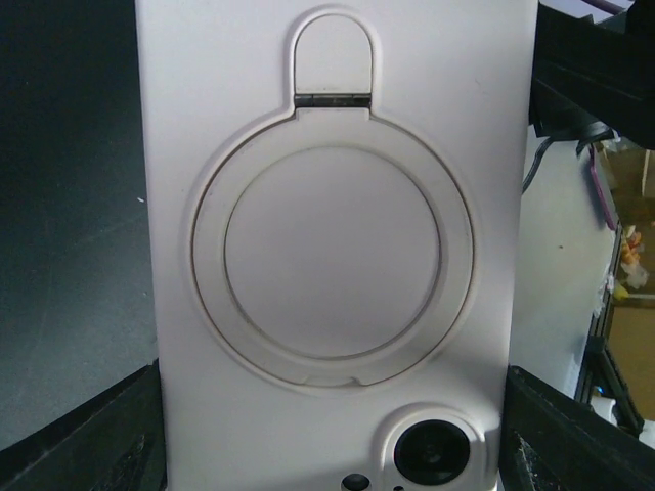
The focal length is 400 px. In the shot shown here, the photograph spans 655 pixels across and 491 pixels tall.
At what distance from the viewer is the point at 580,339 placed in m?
0.623

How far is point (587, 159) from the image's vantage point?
26.42 inches

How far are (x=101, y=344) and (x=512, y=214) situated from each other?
189 mm

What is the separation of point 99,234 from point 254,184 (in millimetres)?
146

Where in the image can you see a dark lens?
[435, 450]

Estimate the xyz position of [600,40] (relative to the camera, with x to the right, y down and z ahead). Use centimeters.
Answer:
(5.9, -4.5, 8.6)

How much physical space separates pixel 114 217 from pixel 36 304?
1.99 inches

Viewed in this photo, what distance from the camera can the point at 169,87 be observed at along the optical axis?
0.078 metres

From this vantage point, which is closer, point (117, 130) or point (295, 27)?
point (295, 27)

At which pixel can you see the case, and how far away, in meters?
[328,235], 0.081 meters

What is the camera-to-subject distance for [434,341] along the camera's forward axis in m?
0.082

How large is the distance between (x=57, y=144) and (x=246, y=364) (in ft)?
0.527

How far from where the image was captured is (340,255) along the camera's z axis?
0.267 feet

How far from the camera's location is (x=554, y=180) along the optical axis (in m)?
0.569

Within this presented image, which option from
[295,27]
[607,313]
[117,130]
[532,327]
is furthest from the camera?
[607,313]

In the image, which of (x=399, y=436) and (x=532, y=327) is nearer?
(x=399, y=436)

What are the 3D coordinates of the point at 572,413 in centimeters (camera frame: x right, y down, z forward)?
(4.3, 2.9, 7.1)

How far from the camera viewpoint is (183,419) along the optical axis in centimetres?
8.6

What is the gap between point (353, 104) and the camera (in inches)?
3.00
